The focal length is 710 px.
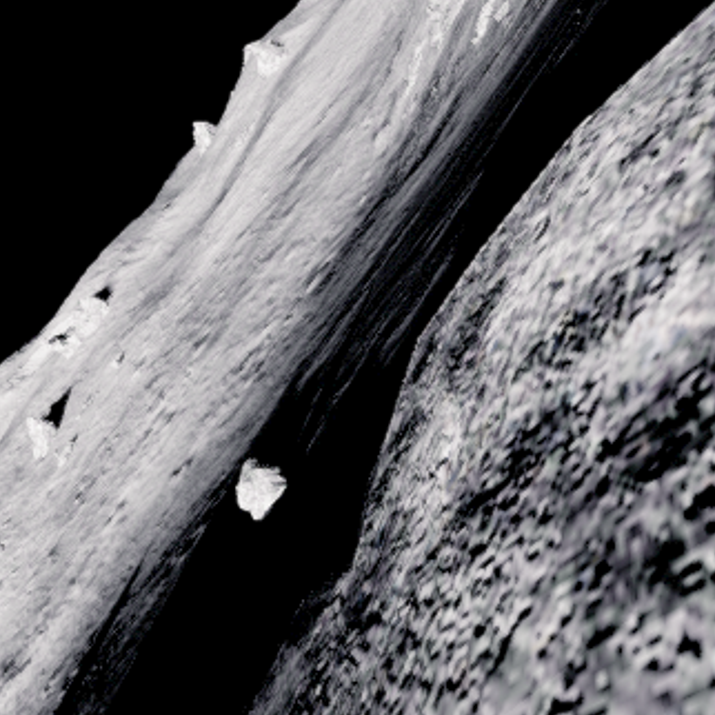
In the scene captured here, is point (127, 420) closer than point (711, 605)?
No

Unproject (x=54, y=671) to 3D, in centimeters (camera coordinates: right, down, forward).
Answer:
(-1076, 1132, 2676)

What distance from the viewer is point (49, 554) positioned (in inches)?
1725

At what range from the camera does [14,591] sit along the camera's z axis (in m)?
45.6

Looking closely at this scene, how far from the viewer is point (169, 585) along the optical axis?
51.8 feet

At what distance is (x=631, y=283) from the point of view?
5.04 ft

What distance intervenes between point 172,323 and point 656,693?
48.8m

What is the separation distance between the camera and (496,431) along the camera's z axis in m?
1.80

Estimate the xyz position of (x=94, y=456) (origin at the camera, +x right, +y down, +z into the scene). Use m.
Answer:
(-16.26, 6.22, 46.48)

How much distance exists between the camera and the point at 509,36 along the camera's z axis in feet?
65.5

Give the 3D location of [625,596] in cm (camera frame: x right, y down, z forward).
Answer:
(43, 38, 110)

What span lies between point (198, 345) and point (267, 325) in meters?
9.92

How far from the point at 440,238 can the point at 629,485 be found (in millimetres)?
8071

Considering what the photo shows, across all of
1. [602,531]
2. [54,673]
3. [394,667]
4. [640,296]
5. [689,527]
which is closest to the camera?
[689,527]

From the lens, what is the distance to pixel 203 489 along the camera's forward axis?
21583 millimetres

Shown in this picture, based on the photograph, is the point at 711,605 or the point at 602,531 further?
the point at 602,531

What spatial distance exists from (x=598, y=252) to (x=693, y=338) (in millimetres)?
503

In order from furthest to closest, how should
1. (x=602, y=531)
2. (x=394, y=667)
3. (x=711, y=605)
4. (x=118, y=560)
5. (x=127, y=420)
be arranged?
(x=127, y=420) > (x=118, y=560) > (x=394, y=667) > (x=602, y=531) > (x=711, y=605)

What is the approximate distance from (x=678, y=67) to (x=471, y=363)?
1000mm

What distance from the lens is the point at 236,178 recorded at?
56331 mm

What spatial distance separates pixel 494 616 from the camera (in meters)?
1.42

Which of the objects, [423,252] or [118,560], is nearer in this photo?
[423,252]

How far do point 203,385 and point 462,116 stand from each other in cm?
1922
